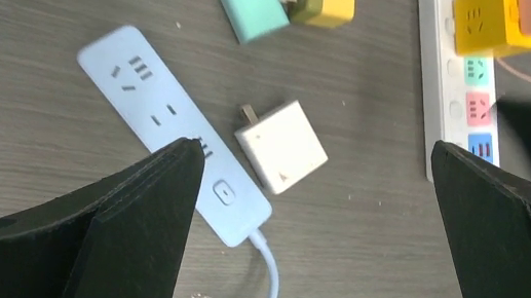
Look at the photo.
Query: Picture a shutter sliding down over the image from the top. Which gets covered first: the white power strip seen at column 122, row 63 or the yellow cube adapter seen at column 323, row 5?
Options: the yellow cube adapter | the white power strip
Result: the yellow cube adapter
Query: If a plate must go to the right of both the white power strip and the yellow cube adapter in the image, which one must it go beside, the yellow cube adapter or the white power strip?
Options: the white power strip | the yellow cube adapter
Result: the yellow cube adapter
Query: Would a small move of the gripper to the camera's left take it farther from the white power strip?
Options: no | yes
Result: no
